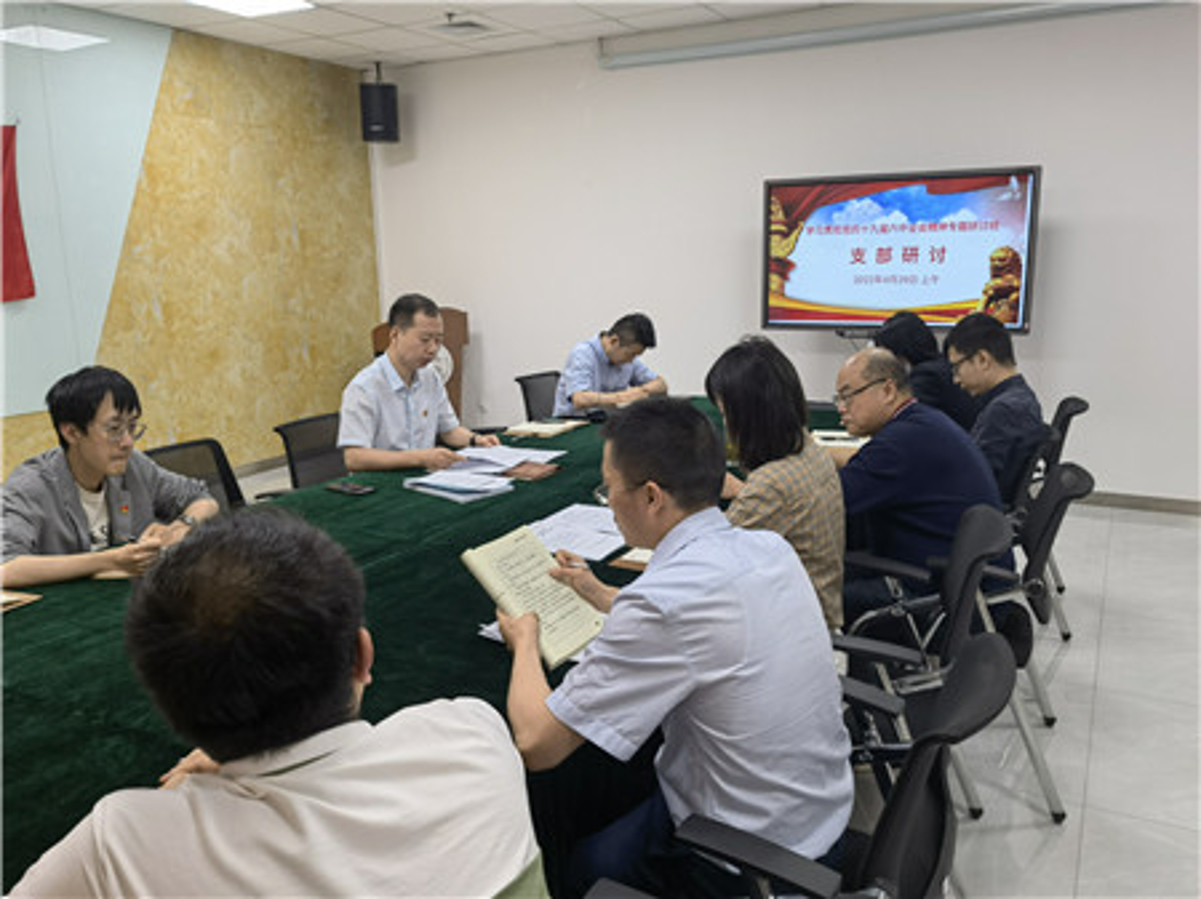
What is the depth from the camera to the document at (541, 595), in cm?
196.0
